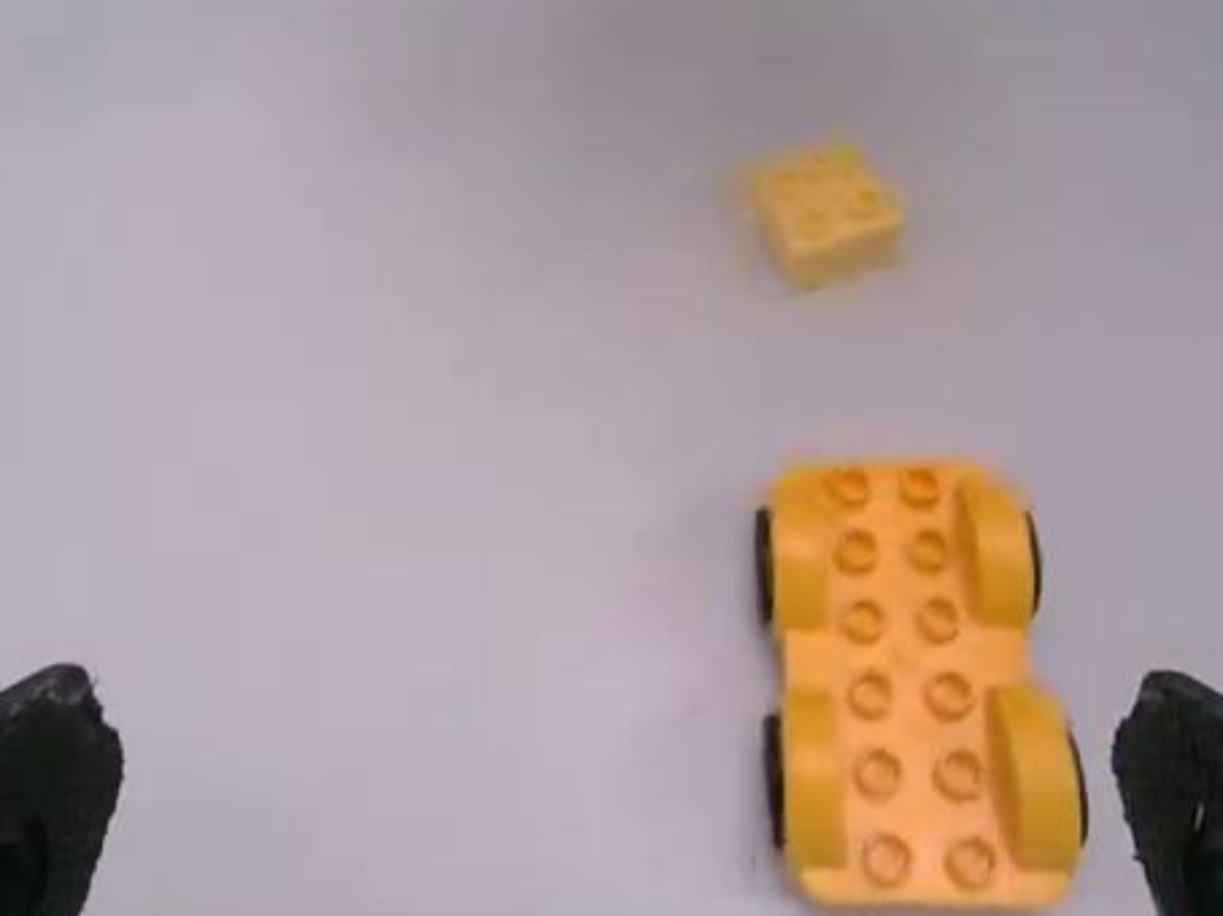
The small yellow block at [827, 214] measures four centimetres across.
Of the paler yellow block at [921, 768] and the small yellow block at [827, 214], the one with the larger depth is the small yellow block.
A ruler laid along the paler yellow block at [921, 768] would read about nine centimetres.
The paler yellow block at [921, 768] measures five centimetres across.
